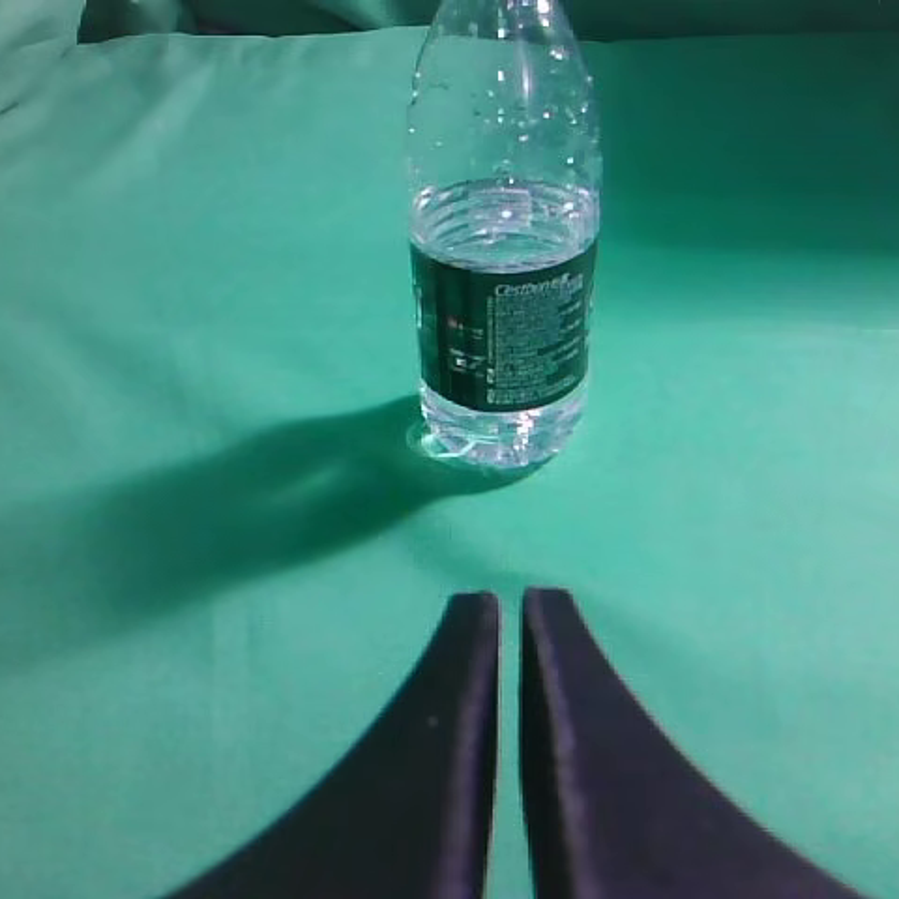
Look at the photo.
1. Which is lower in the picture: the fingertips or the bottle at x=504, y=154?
the fingertips
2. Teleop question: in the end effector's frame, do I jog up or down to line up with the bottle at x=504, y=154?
up
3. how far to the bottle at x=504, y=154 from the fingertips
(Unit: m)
0.176
